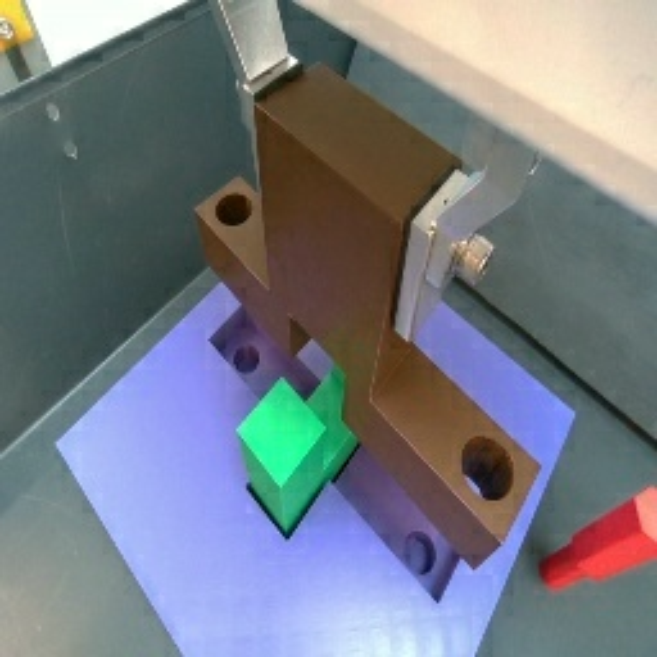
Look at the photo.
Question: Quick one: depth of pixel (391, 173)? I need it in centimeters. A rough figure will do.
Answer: 11 centimeters

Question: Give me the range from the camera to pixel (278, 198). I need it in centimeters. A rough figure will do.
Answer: 14 centimeters

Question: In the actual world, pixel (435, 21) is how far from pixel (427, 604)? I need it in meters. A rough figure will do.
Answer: 0.20 meters

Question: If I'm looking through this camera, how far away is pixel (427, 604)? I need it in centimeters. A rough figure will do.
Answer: 21 centimeters

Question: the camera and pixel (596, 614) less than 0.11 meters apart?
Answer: no

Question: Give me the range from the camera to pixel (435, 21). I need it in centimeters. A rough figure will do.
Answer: 7 centimeters

